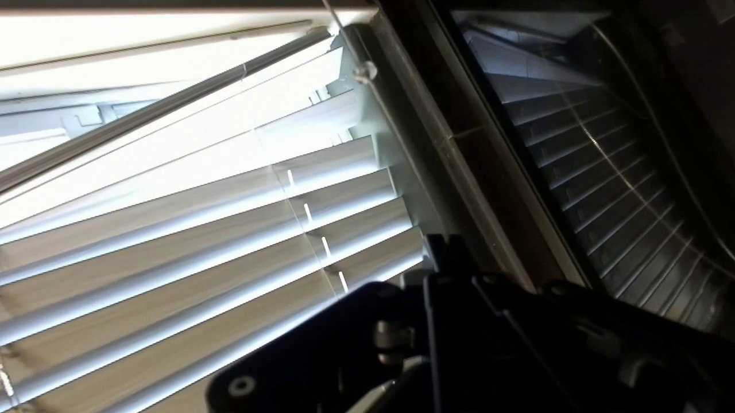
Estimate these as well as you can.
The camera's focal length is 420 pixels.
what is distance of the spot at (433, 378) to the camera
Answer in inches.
3.1
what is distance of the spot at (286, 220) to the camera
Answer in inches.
18.1
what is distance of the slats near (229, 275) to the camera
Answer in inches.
16.3
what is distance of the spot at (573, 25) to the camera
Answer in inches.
40.1
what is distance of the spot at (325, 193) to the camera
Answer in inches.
19.4
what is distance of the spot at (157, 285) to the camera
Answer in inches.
15.0
